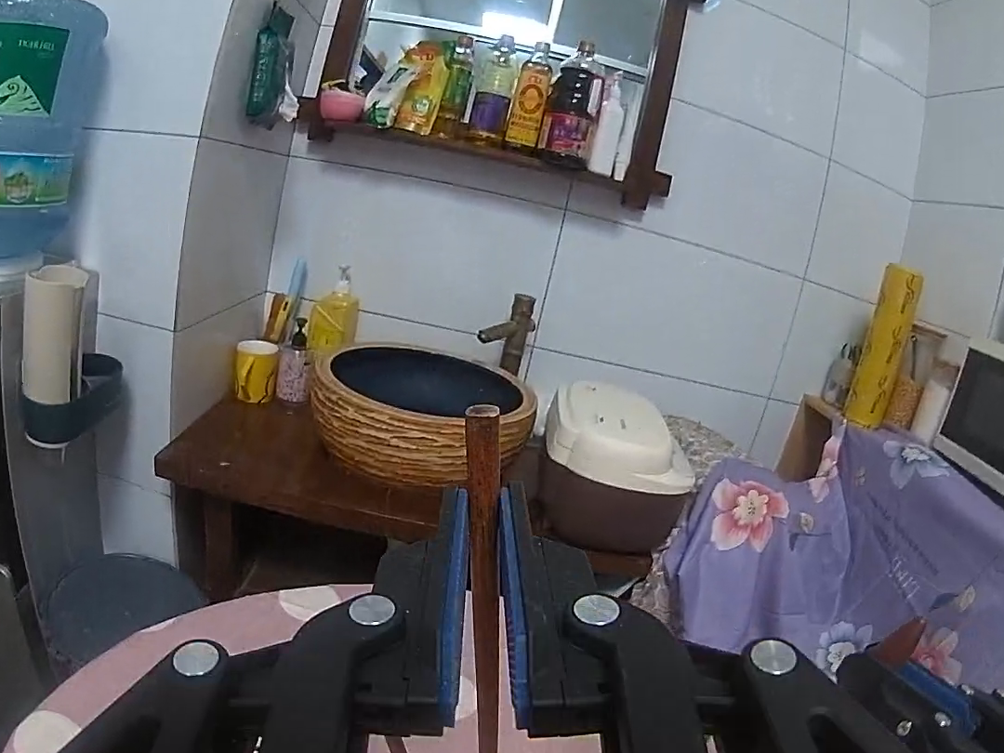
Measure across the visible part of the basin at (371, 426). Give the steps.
True size ≈ 33.9 cm
Edge pixels: (311, 396), (526, 439)
Size in pixels = √((526 - 311)² + (439 - 396)²) = 219 px
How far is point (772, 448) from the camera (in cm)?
128.4
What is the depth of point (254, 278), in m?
1.074
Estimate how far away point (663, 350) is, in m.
1.218
